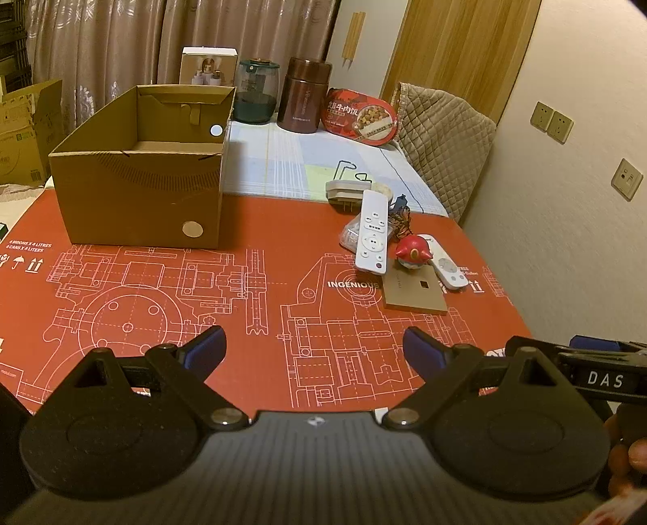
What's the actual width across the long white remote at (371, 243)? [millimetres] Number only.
40

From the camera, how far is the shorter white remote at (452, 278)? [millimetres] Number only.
401

